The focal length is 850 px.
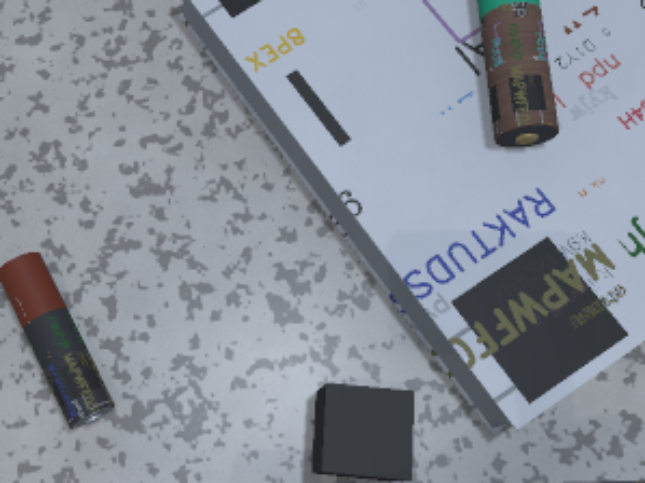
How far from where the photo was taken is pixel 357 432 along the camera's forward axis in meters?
0.29

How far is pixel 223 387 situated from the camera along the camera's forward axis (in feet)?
1.03

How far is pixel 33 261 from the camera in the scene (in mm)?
302

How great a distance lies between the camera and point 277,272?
33.0 cm

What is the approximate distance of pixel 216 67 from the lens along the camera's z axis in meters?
0.35

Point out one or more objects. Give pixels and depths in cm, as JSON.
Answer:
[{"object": "cube", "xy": [363, 432], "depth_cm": 28.8}, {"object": "book", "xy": [415, 132], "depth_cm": 32.5}, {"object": "battery", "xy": [55, 339], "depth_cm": 29.3}]
